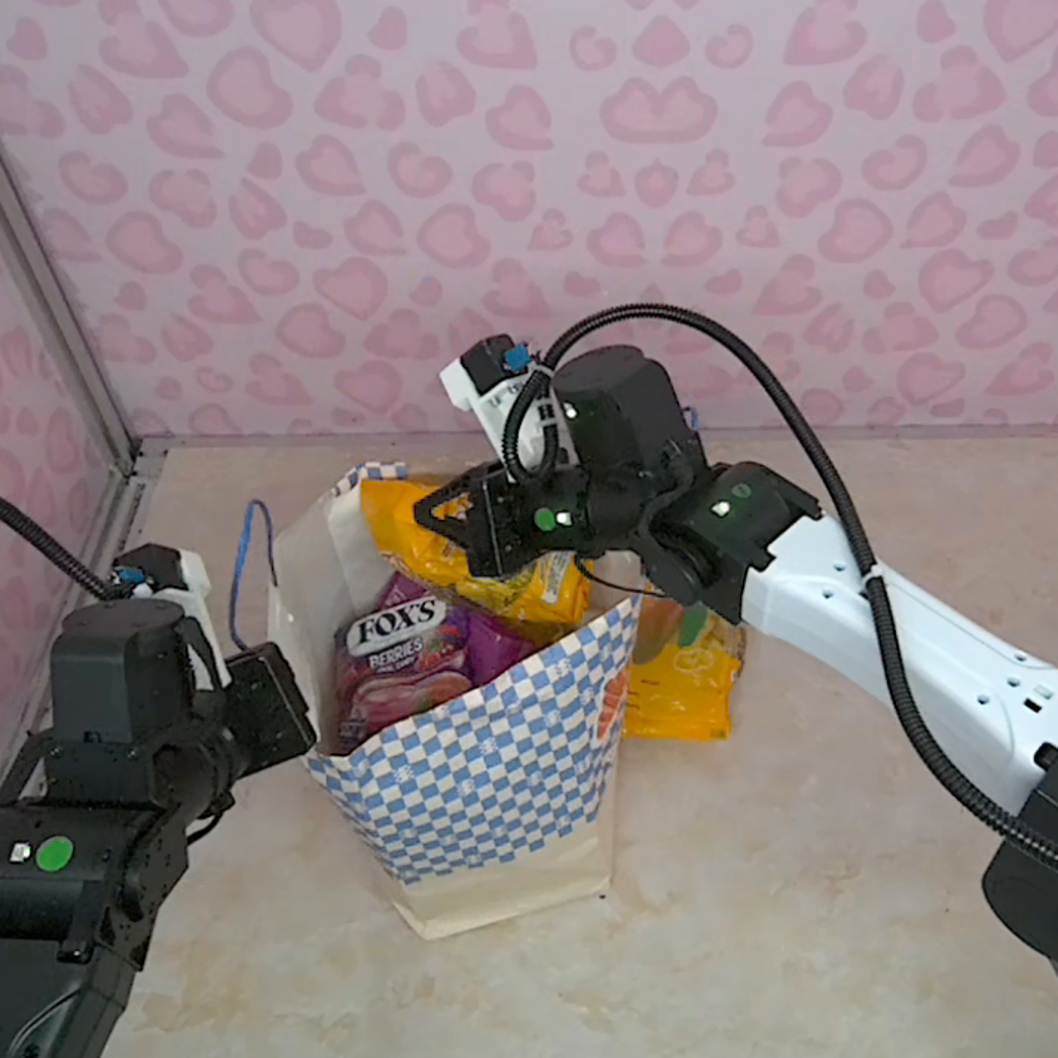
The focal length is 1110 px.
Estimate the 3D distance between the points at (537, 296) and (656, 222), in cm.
14.6
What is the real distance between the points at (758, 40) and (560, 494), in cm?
48.7
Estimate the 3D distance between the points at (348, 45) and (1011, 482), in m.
0.795
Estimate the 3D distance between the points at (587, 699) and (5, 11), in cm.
72.7
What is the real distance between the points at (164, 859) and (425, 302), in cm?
72.7
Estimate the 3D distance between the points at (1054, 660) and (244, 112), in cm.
89.2
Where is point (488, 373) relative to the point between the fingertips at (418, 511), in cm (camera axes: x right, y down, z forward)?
5.7, -8.6, -7.8
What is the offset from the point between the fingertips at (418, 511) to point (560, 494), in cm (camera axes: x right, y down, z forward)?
10.3, -0.9, -9.0
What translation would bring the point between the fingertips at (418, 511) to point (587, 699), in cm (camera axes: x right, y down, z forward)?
12.0, 12.9, -2.1
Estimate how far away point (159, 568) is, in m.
0.637
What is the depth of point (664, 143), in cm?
99.9
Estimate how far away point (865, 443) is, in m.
1.237
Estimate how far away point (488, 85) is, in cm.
96.2
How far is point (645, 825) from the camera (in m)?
0.945
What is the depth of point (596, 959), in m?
0.873
